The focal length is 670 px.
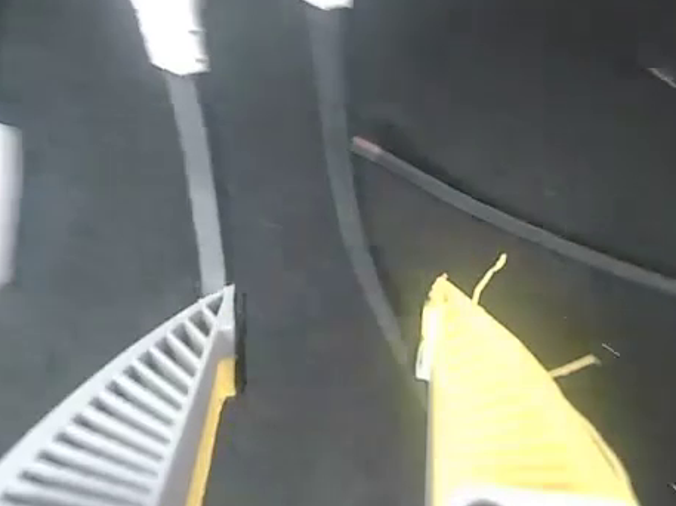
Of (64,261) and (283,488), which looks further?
(283,488)

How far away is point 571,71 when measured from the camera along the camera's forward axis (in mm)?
182

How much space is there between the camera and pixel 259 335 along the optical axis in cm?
20.5

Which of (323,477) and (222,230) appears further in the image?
(323,477)

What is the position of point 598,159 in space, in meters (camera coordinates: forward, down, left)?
(0.190, -0.026, -0.072)

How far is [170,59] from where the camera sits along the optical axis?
0.563 ft

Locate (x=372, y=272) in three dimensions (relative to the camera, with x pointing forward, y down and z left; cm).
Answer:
(19.8, 0.6, -1.0)

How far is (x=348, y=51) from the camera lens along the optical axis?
7.06 inches

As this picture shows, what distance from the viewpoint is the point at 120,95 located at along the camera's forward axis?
181 millimetres

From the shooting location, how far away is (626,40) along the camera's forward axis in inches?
7.07

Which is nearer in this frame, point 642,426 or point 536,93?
point 536,93

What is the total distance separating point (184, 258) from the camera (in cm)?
19.7

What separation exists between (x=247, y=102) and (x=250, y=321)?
0.066 m

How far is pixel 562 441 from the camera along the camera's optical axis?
0.297ft

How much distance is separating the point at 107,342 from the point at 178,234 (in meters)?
0.042

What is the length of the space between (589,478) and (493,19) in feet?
0.423

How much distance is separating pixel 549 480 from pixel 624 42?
13.6 centimetres

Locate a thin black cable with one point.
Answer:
[345, 193]
